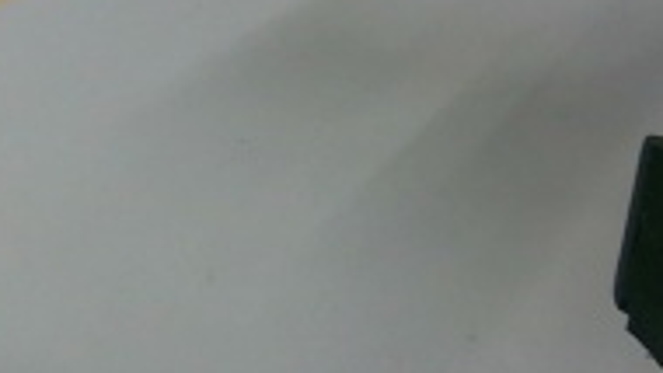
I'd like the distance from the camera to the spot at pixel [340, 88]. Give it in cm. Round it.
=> 37
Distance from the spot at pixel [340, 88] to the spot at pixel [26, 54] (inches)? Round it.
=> 7
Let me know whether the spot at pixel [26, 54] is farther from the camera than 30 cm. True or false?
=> True.
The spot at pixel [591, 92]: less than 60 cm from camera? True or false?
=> True.
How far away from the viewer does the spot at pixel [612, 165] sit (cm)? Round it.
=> 33
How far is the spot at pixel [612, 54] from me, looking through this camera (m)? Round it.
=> 0.39
